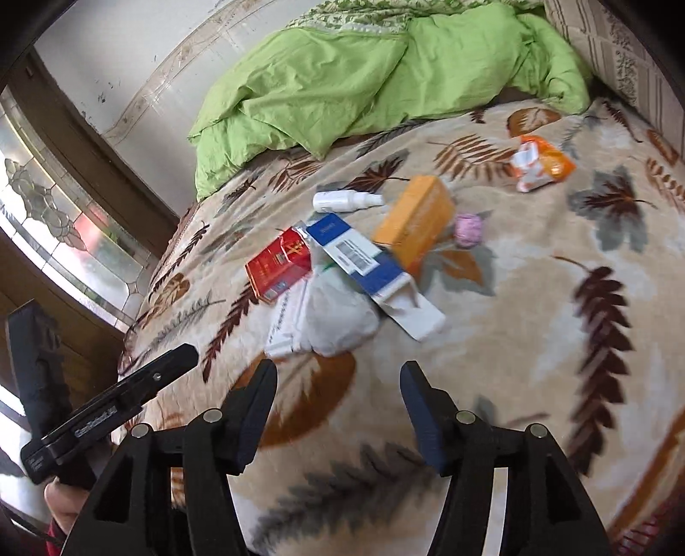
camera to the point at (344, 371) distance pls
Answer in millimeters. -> 213 millimeters
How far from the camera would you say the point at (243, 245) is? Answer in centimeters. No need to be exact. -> 40 centimeters
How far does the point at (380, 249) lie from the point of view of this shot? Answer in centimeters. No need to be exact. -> 22 centimeters
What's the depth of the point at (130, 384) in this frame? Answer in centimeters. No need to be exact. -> 11 centimeters
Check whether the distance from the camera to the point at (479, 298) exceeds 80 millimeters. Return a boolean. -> true
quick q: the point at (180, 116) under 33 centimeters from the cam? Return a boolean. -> false
